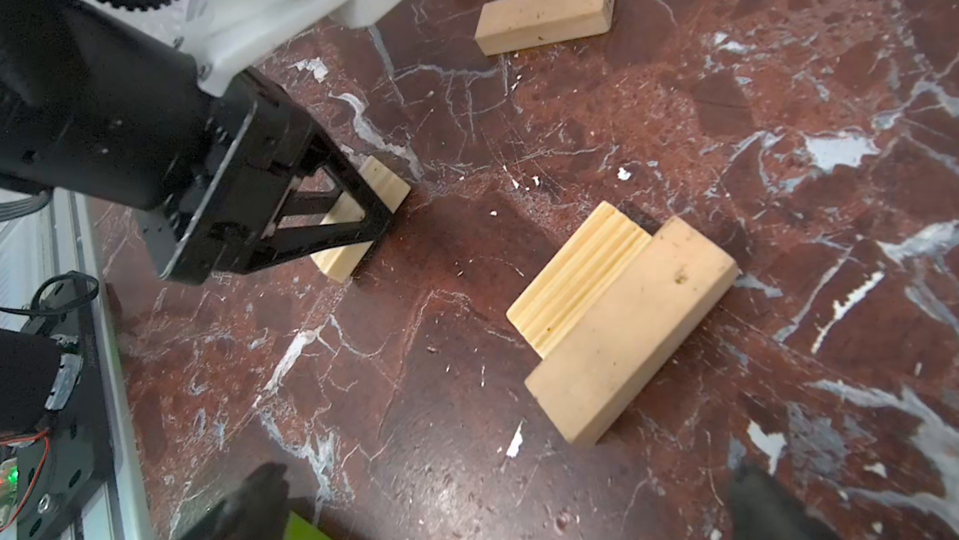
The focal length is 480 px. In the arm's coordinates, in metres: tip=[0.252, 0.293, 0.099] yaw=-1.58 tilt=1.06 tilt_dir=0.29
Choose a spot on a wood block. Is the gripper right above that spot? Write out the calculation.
Wood block: at (565, 11)
Where the gripper would land: (619, 493)
Gap right in the picture ≈ 0.003 m
Gap up in the picture ≈ 0.205 m
Picture right, in the arm's axes = (cos(yaw), sin(yaw)) = (cos(-1.58), sin(-1.58)) = (-0.009, -1.000)
Picture up, in the arm's axes = (-sin(yaw), cos(yaw)) = (1.000, -0.009)
Move = gap right × picture right + gap up × picture up = 0.003 × (-0.009, -1.000) + 0.205 × (1.000, -0.009) = (0.205, -0.005) m
Target = tip + move = (0.252, 0.293) + (0.205, -0.005) = (0.457, 0.288) m
Length of the move = √(0.205² + (-0.005)²) = 0.205 m
Lined up (within 0.02 m)? 0.205 ≥ 0.02, so no
